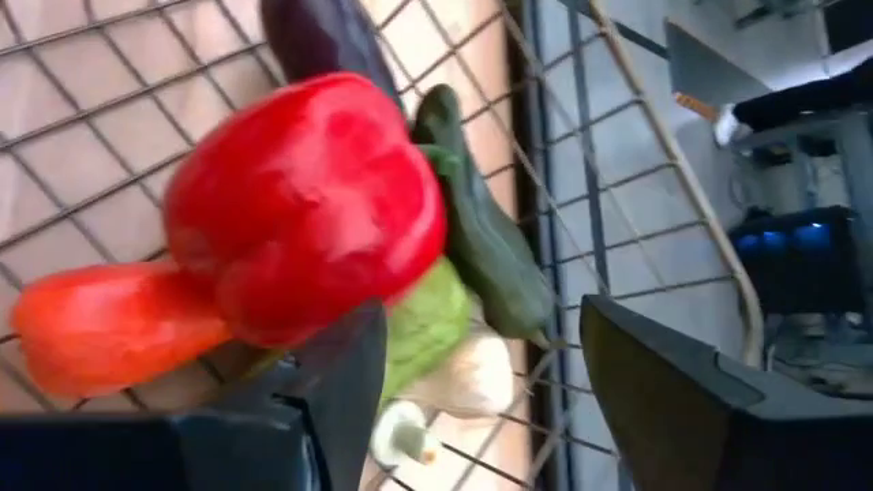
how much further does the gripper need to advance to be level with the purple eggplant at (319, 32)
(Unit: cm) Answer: 8.7
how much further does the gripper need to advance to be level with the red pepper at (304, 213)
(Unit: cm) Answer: 1.9
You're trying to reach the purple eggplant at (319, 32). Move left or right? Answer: left
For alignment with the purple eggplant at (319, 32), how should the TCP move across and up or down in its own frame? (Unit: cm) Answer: left by 5.4; up by 7.2
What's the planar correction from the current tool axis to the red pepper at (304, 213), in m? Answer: left by 0.046; up by 0.022
